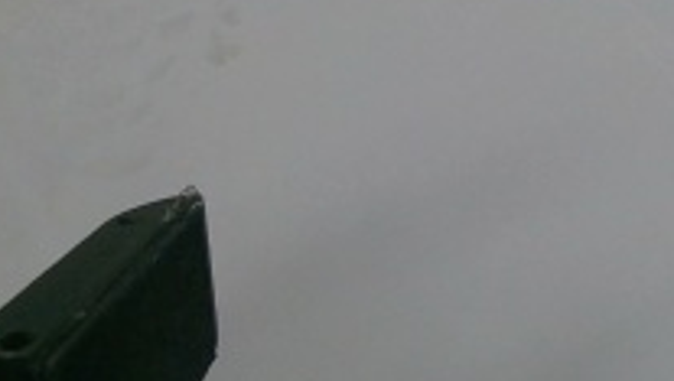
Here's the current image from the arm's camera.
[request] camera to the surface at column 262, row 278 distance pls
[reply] 0.193 m.
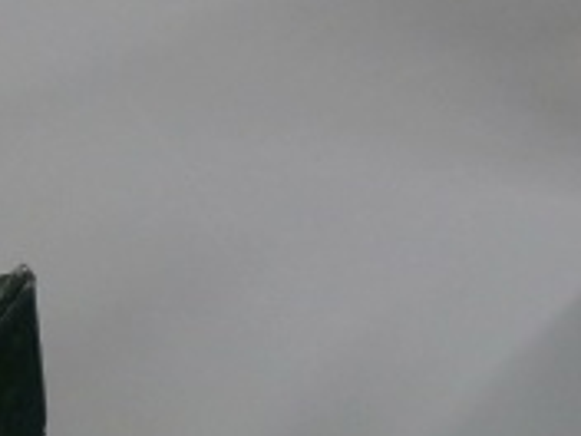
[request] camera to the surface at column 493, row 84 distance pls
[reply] 0.285 m.
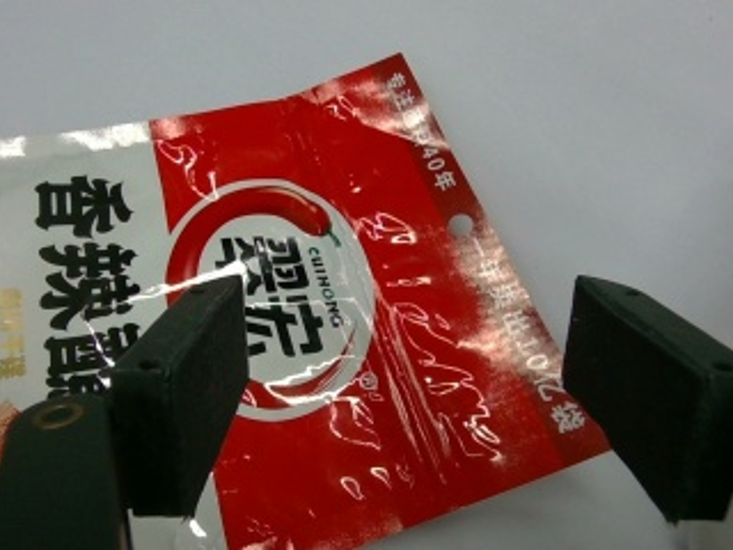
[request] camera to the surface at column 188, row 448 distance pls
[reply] 0.069 m.
